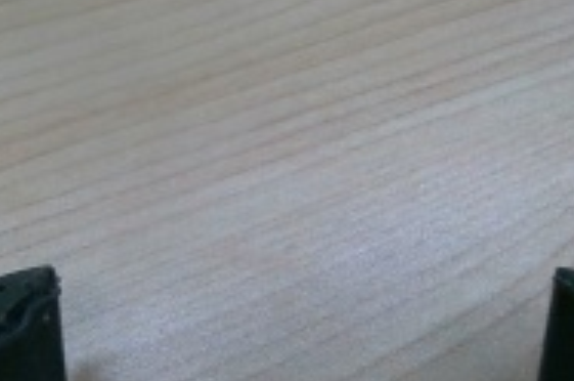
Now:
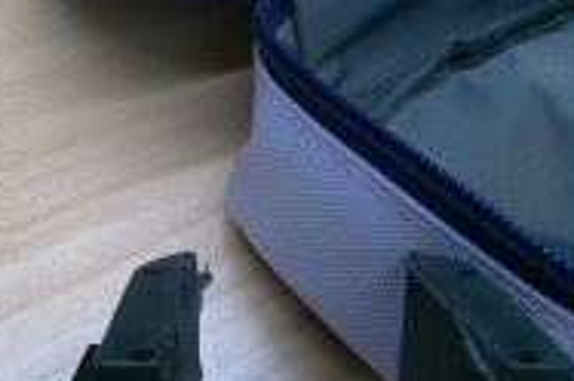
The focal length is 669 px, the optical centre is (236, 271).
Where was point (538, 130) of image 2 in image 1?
out of view
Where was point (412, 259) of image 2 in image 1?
on the gripper
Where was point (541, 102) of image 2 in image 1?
out of view
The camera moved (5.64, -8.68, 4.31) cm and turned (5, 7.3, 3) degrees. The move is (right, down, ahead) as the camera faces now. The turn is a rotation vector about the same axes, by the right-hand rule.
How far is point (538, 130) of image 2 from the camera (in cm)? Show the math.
In image 1: out of view, so can't triangulate
Depth ≈ 16.6 cm
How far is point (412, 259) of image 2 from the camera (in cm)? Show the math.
In image 1: it moves with the camera, so can't triangulate
Depth ≈ 9.2 cm
